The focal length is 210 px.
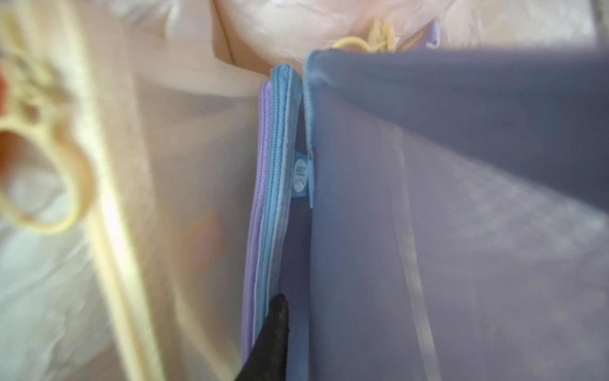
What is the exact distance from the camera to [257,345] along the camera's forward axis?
0.219 ft

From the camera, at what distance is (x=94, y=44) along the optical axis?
0.050m

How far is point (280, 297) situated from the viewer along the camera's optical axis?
0.241 feet

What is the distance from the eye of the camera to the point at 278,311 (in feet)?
0.263

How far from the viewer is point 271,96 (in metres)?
0.068

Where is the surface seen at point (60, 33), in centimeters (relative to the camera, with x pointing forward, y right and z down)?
(4.6, -5.2, -3.1)

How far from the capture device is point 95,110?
0.049 meters

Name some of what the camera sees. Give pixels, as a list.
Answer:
- blue-grey mesh pouch (428, 231)

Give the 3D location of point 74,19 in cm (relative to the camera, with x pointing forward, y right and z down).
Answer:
(4.8, -5.1, -3.5)

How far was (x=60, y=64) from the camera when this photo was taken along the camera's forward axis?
0.046 meters

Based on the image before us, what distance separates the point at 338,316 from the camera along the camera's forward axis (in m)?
0.078
